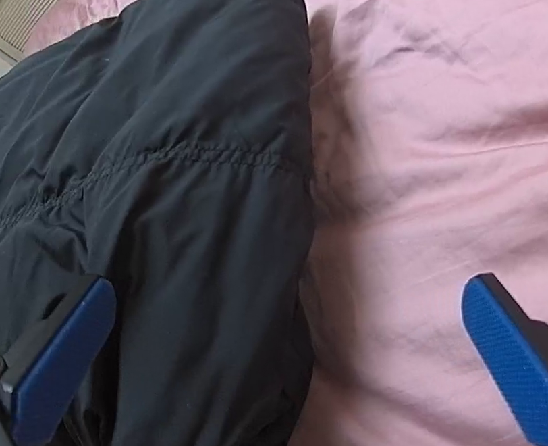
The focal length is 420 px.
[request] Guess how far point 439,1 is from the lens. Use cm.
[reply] 18.0
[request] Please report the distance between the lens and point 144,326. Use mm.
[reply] 144
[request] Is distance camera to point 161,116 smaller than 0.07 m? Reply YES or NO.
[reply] NO
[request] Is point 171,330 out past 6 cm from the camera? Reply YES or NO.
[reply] YES
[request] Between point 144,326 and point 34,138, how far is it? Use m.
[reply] 0.131
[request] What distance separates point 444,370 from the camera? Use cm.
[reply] 12.6
